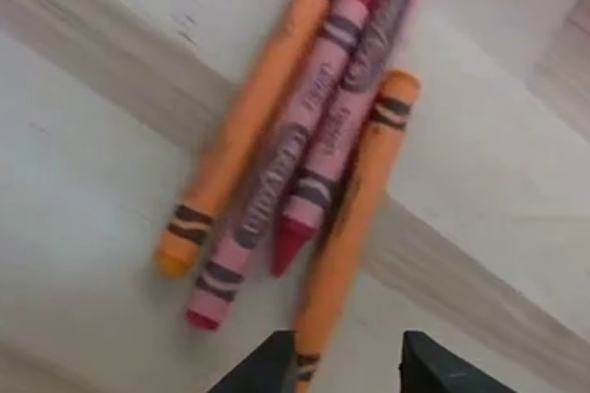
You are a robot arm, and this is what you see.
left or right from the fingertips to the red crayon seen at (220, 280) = left
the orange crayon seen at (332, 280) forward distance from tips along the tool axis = 0.02 m
